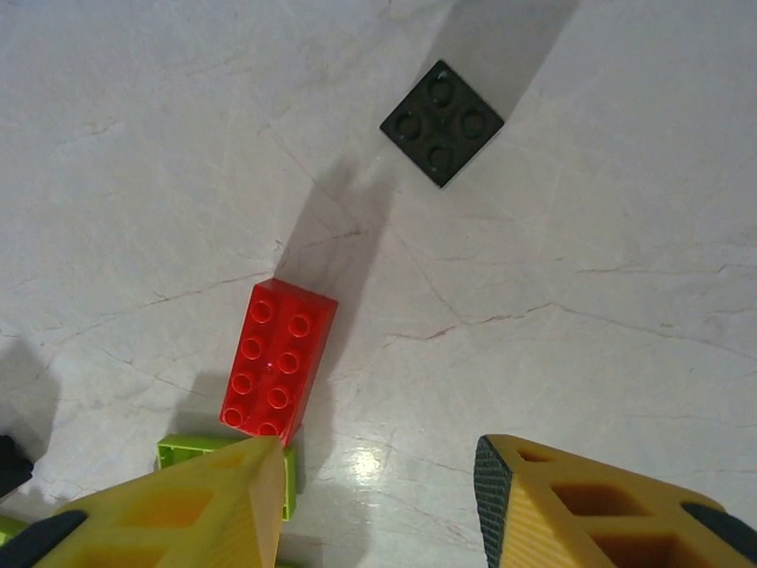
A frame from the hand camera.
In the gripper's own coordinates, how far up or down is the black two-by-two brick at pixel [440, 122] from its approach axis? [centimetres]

Up by 5.2 cm.

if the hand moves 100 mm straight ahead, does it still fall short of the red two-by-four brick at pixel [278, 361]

Nope.

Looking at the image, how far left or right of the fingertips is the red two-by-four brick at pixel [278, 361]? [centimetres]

Left by 3.9 cm.

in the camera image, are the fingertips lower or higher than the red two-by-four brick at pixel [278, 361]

Lower.

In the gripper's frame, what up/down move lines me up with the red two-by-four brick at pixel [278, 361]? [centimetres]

Down by 3.6 cm.

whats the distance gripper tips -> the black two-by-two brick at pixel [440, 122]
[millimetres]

116 mm.

